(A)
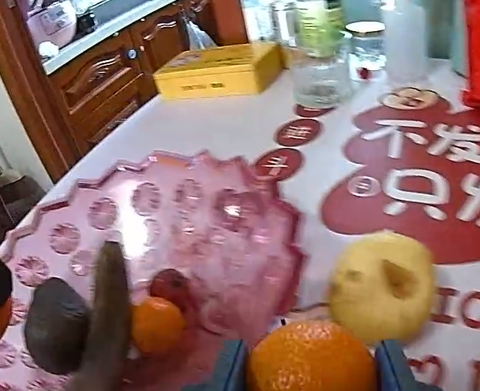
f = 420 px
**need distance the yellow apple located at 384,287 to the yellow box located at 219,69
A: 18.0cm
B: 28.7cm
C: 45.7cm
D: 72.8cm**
C

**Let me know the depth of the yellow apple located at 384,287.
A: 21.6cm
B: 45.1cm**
A

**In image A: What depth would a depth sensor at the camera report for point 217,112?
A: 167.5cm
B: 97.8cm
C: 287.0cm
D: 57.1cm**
D

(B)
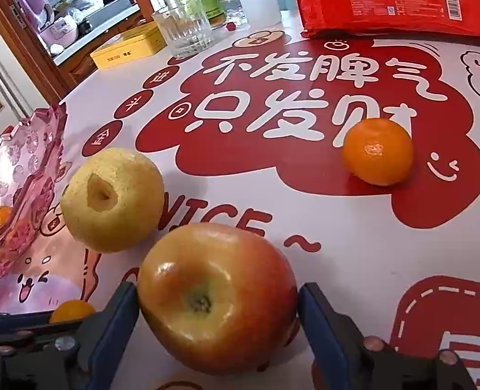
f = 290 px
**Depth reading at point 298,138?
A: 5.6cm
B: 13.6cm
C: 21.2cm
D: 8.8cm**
C

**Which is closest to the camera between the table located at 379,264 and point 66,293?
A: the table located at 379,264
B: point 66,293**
A

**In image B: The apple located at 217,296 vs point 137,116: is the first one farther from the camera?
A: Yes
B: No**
B

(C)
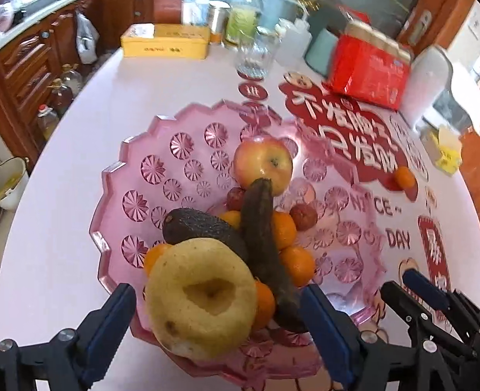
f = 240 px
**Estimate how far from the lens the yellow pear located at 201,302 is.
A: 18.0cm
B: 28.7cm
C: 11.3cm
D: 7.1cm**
C

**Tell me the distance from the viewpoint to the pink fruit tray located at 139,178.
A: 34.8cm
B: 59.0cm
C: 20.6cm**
C

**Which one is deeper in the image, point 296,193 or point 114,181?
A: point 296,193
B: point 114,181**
A

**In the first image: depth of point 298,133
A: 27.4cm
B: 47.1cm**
B

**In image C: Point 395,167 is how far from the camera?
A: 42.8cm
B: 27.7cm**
A

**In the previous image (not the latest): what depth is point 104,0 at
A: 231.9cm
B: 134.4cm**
B

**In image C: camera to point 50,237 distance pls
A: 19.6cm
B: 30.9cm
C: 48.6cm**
A

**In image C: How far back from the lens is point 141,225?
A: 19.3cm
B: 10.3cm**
A

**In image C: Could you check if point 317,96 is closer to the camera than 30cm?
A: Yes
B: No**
B

